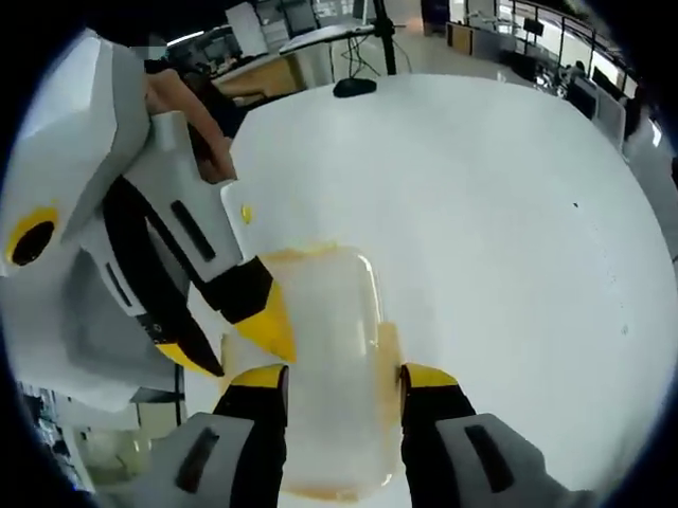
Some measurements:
Q: So how far away from us is the point at x=464, y=366 in this picture?
a: 16.4 centimeters
b: 9.0 centimeters
A: a
Q: Is the point at x=507, y=121 farther from the camera than the point at x=457, y=273, or is it the other way around?
a: the point at x=457, y=273
b: the point at x=507, y=121
A: b
Q: closer one? the point at x=350, y=303 / the point at x=336, y=387
a: the point at x=336, y=387
b: the point at x=350, y=303
A: a
Q: How much distance separates the camera from the point at x=449, y=87?
a: 74.7 centimeters
b: 19.1 centimeters
c: 37.8 centimeters
A: c
Q: What is the Euclidean distance between the point at x=350, y=303 and the point at x=464, y=366?
a: 6.9 centimeters
b: 12.6 centimeters
A: b
Q: Is the point at x=321, y=389 nearer than 40 centimeters to the camera or not?
a: Yes
b: No
A: a
Q: What distance separates the point at x=449, y=87 from the point at x=507, y=121?
a: 18.0 centimeters
b: 12.2 centimeters
A: a
